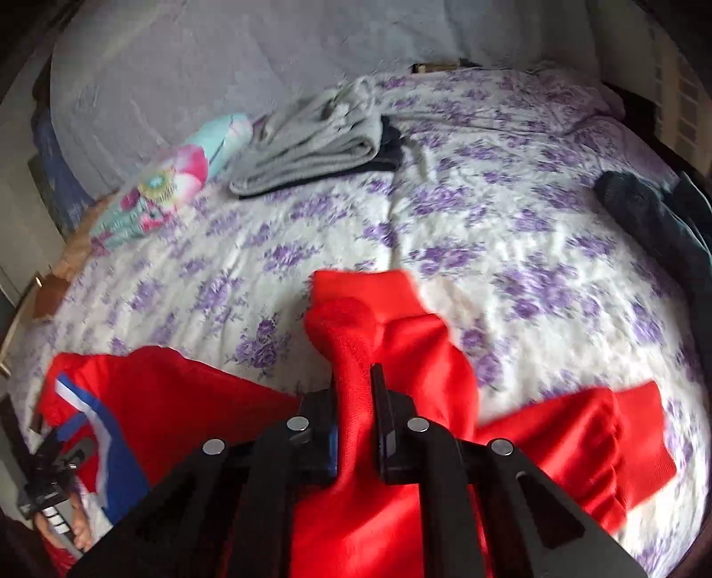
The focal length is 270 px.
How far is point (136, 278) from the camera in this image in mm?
332

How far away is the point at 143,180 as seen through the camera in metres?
0.39

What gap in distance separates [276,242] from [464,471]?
0.29 meters

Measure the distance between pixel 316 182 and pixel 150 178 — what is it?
1.204 ft

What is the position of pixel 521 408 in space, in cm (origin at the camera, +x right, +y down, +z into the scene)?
(9.7, 6.3, 13.2)

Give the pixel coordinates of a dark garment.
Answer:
(645, 209)

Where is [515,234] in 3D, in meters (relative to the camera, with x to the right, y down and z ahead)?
(0.150, -0.065, 0.223)

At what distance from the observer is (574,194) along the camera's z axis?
247 mm

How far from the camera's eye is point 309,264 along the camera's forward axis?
250 millimetres

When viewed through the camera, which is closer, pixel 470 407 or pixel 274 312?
pixel 470 407

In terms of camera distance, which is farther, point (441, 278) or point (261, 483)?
point (441, 278)

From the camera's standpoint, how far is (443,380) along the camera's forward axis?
13.3 centimetres

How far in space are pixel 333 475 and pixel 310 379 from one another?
11.2 centimetres

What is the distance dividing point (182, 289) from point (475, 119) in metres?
0.57

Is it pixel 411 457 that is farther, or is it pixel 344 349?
pixel 344 349

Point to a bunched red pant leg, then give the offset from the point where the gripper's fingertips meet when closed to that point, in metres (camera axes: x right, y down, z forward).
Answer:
(351, 338), offset (-0.004, -0.021, -0.008)

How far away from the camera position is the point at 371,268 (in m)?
0.23

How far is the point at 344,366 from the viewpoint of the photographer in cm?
10.7

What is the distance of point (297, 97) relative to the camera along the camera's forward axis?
580mm
